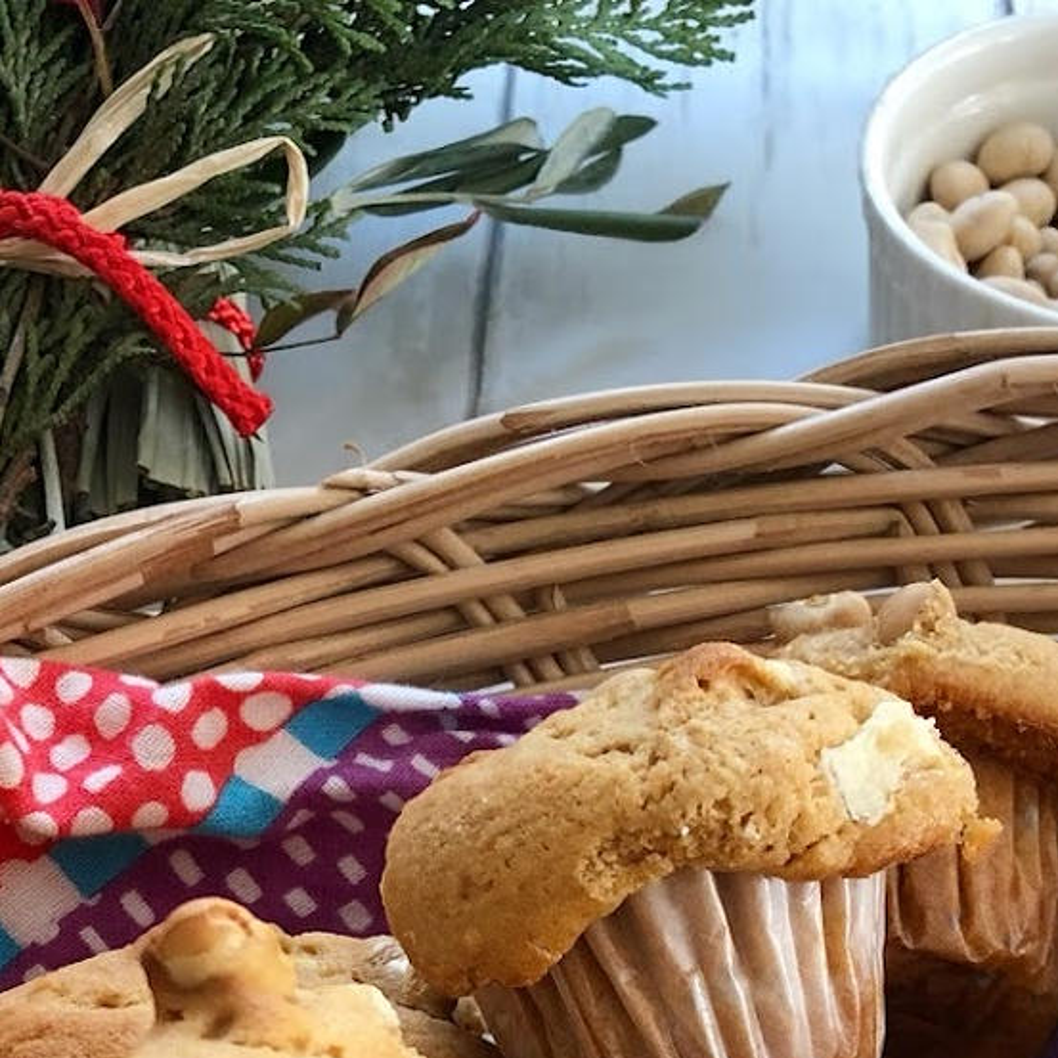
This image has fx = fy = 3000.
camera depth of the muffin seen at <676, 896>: 42.4 centimeters.
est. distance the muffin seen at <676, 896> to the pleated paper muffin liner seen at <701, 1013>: 2.0 centimeters.
